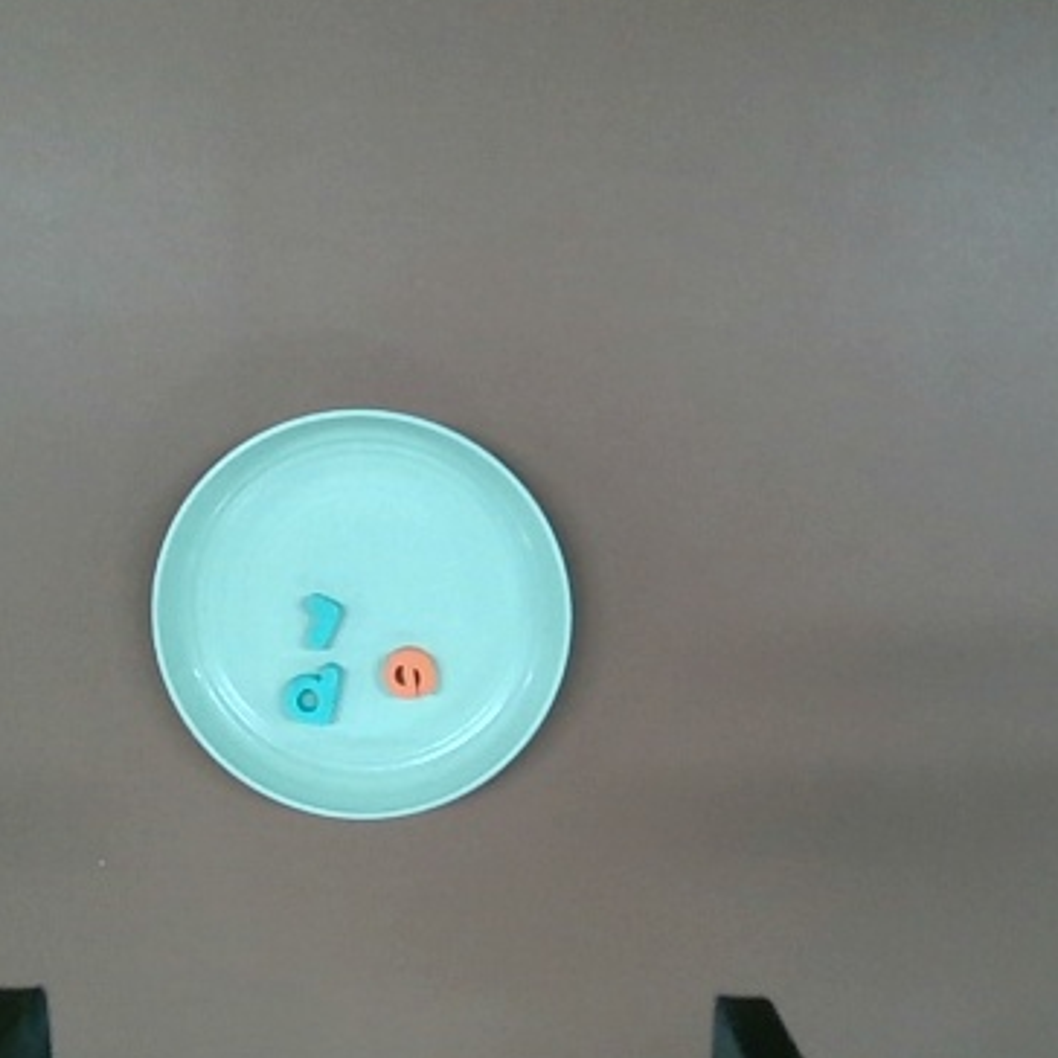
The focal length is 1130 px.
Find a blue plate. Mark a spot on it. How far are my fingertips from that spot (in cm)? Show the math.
Where the fingertips would meet: at (392, 1021), depth ≈ 16.4 cm
Blue plate: at (379, 513), depth ≈ 54.1 cm
Ahead = object depth - fingertip depth = 54.1 - 16.4 = 37.7 cm
Right of the fingertips ≈ -3.1 cm
Down from the fingertips ≈ -10.7 cm
Straight-line distance = sqrt(ahead^2 + right^2 + down^2) = sqrt(37.7^2 + (-3.1)^2 + (-10.7)^2) = 39.3 cm
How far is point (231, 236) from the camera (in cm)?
52.2
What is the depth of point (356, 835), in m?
0.58
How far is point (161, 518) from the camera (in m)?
0.55
